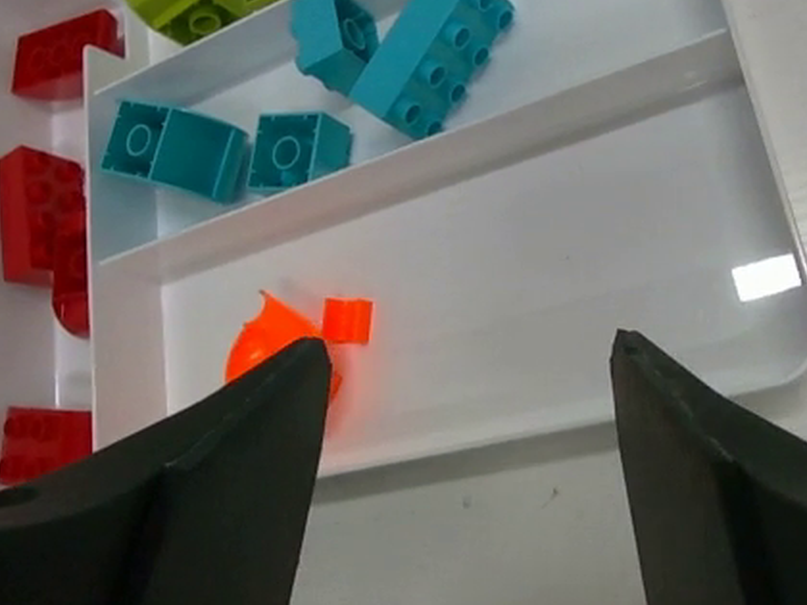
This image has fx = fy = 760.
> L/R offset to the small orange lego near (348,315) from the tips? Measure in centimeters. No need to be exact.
My estimate is 5 cm to the left.
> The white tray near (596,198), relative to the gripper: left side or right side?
Should be right.
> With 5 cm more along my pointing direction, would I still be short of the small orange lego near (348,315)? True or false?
true
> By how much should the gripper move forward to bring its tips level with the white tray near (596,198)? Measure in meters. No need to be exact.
Around 0.10 m forward.
